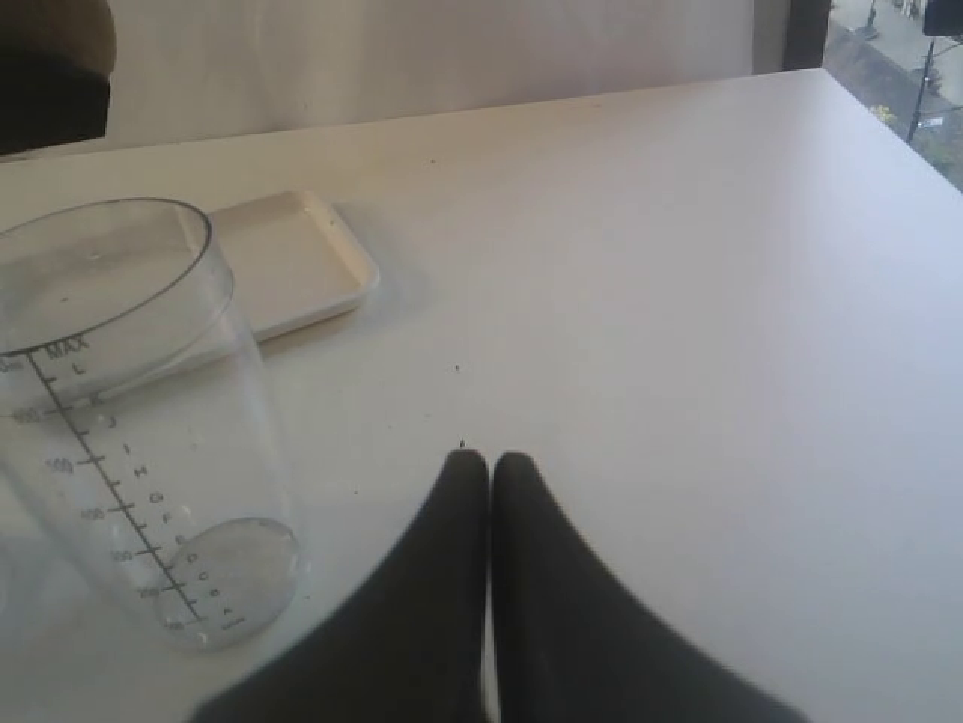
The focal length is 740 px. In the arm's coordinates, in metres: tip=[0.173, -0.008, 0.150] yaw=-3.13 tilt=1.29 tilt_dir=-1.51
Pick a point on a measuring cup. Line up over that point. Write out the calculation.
Measuring cup: at (142, 451)
Spot straight below the gripper: below the picture
Offset right in the picture ≈ -0.104 m
Offset up in the picture ≈ 0.073 m
Picture right, in the arm's axes = (cos(yaw), sin(yaw)) = (cos(-3.13), sin(-3.13)) = (-1.000, -0.012)
Picture up, in the arm's axes = (-sin(yaw), cos(yaw)) = (0.012, -1.000)
Move = offset right × picture right + offset up × picture up = -0.104 × (-1.000, -0.012) + 0.073 × (0.012, -1.000) = (0.105, -0.072) m
Target = tip + move = (0.173, -0.008) + (0.105, -0.072) = (0.278, -0.080) m
Distance to move = √(0.105² + (-0.072)²) = 0.127 m
Lined up before moving (within 0.02 m)? 0.127 ≥ 0.02, so no
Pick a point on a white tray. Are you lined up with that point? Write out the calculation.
White tray: at (303, 270)
Spot straight below the gripper: below the picture
Offset right in the picture ≈ -0.147 m
Offset up in the picture ≈ 0.358 m
Picture right, in the arm's axes = (cos(yaw), sin(yaw)) = (cos(-3.13), sin(-3.13)) = (-1.000, -0.012)
Picture up, in the arm's axes = (-sin(yaw), cos(yaw)) = (0.012, -1.000)
Move = offset right × picture right + offset up × picture up = -0.147 × (-1.000, -0.012) + 0.358 × (0.012, -1.000) = (0.151, -0.356) m
Target = tip + move = (0.173, -0.008) + (0.151, -0.356) = (0.324, -0.364) m
Distance to move = √(0.151² + (-0.356)²) = 0.387 m
Lined up (within 0.02 m)? 0.387 ≥ 0.02, so no
